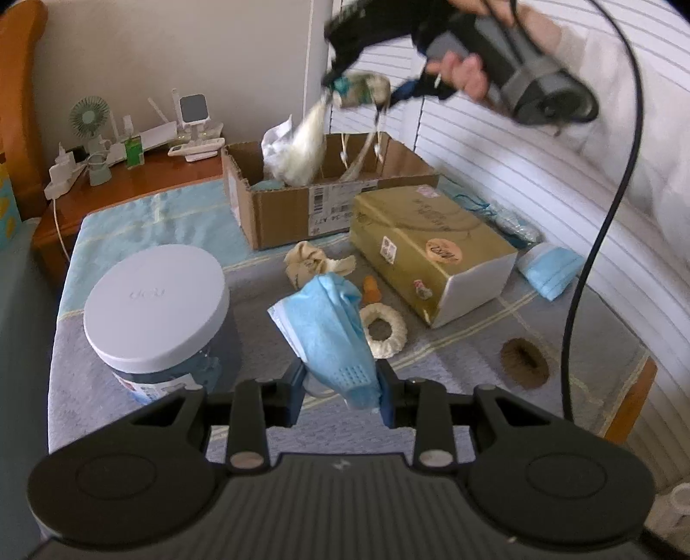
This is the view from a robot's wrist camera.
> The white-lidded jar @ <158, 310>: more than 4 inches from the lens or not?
yes
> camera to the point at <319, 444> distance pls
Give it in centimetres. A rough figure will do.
around 18 centimetres
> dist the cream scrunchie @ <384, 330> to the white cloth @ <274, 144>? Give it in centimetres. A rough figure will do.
around 25 centimetres
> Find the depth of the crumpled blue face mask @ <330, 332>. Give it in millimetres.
around 138 millimetres
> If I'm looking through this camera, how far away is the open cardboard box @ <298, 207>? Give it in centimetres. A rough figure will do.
around 30 centimetres
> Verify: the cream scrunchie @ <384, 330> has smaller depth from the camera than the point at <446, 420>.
no
